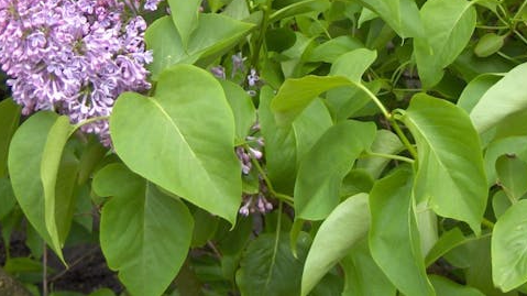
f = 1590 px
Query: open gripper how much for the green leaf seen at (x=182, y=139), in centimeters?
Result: 6cm
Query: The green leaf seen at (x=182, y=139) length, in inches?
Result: 3in
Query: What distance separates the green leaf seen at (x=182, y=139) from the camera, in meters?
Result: 0.84m
